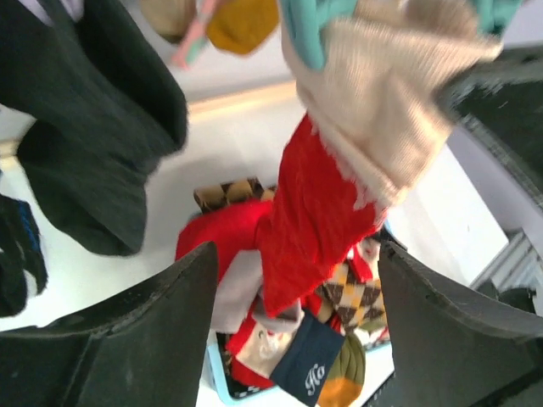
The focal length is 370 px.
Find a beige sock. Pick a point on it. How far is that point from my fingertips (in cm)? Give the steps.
Where the fingertips would meet: at (298, 248), depth ≈ 14.9 cm
Beige sock: at (399, 50), depth ≈ 10.6 cm
Forward = object depth - fingertip depth = 10.6 - 14.9 = -4.3 cm
Right of the fingertips ≈ 3.0 cm
Down from the fingertips ≈ -6.3 cm
Distance = √(forward² + right² + down²) = √((-4.3)² + 3.0² + (-6.3)²) = 8.2 cm
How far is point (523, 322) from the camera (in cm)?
6.7
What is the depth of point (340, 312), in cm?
39.5
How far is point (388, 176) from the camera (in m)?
0.139
